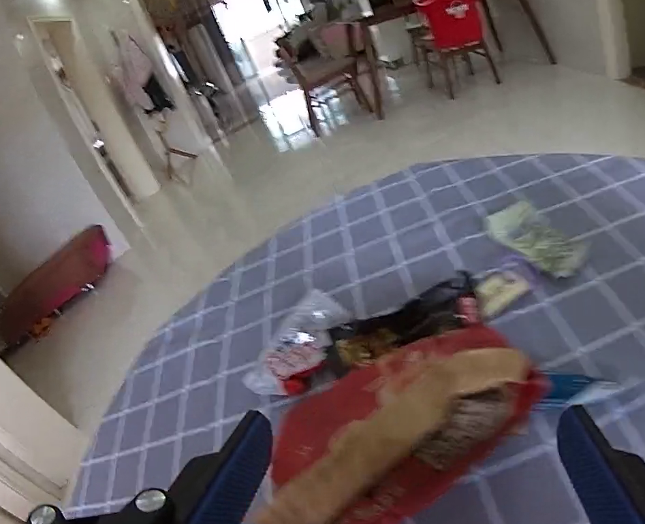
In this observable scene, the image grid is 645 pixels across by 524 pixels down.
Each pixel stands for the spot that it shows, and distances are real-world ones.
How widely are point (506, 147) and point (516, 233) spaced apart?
1885 mm

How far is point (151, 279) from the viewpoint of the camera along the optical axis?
7.952 ft

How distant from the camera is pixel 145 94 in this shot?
12.825 feet

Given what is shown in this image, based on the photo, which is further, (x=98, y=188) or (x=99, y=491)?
(x=98, y=188)

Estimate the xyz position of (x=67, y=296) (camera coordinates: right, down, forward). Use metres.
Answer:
(-2.022, 0.206, 2.830)

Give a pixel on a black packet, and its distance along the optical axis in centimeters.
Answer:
(437, 304), 22.3 centimeters

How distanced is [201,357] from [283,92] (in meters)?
4.899

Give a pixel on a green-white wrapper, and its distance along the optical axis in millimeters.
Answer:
(536, 239), 239 millimeters

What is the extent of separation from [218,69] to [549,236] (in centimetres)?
524.6

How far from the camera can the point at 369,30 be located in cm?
269.2

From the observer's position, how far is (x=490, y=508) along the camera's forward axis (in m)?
0.134

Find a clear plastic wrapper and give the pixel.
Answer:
(301,338)

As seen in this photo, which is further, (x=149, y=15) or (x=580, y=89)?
(x=149, y=15)

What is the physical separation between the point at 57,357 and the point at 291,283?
8.999 ft

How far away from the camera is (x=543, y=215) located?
259mm

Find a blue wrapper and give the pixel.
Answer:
[573, 389]

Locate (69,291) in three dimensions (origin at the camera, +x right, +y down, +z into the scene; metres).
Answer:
(-1.992, 0.170, 2.822)

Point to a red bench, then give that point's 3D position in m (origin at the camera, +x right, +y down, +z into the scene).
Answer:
(63, 284), at (-2.042, 0.112, 2.794)

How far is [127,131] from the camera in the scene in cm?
375.6

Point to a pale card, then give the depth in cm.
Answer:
[502,290], 22.0 cm

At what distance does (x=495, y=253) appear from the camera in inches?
9.93

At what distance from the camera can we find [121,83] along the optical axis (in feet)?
12.510
